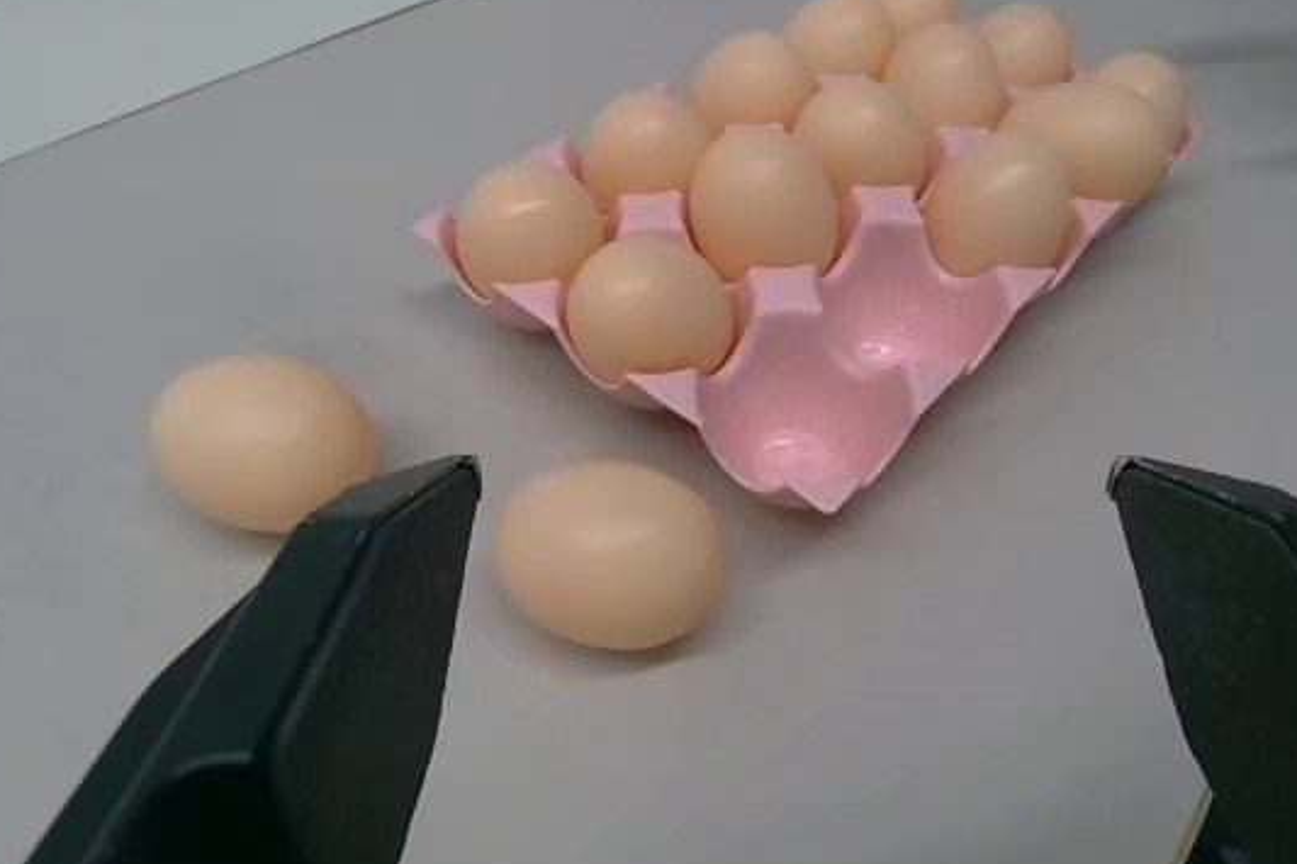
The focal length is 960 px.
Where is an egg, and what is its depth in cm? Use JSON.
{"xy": [259, 439], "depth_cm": 18.9}
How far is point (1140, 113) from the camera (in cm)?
27.0
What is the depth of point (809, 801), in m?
0.179
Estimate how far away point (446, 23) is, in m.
0.369
